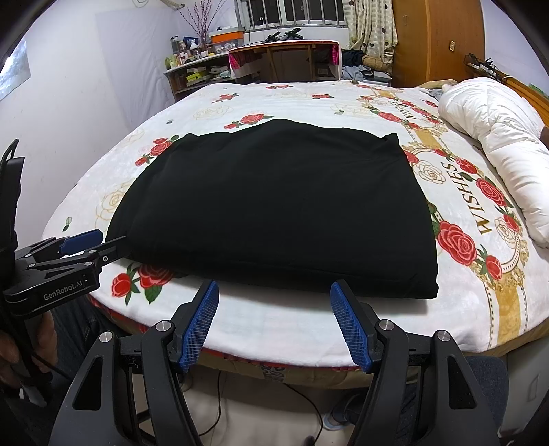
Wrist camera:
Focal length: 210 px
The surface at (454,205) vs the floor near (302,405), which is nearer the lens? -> surface at (454,205)
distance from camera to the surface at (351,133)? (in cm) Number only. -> 34.9
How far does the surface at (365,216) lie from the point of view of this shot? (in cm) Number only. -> 23.1
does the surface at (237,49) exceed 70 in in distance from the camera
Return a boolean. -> false
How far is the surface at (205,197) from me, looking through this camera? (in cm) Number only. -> 27.5
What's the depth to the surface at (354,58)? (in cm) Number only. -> 130.7
